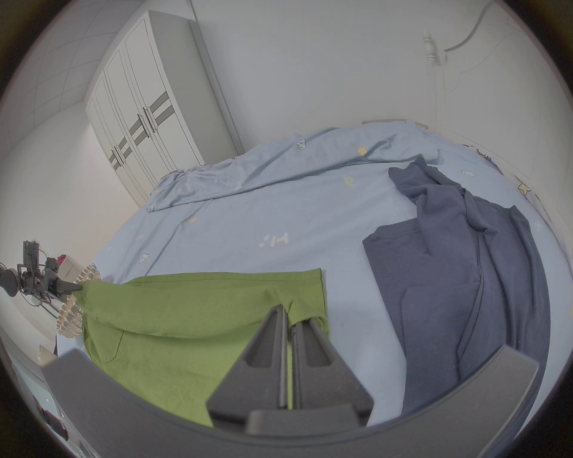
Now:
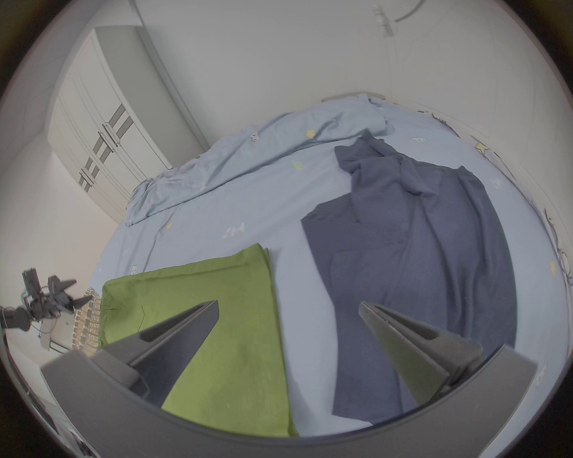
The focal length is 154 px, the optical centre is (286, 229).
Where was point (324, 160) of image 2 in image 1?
[378, 180]
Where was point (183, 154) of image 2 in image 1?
[217, 153]
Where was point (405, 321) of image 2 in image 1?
on the gripper
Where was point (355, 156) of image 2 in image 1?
[415, 180]
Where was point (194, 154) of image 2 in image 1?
[228, 154]
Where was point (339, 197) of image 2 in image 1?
[403, 222]
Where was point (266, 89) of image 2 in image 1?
[309, 104]
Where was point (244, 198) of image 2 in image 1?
[287, 205]
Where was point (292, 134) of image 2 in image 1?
[343, 148]
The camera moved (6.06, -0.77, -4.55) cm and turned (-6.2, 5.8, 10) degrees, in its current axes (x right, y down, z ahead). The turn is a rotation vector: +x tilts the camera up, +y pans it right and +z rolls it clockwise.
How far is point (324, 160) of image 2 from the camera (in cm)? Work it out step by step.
In image 1: (378, 180)
Lens distortion: too large to triangulate
Depth ≈ 37.1 cm
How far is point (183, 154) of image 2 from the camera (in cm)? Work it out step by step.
In image 1: (217, 153)
Lens distortion: too large to triangulate
Depth ≈ 107.4 cm
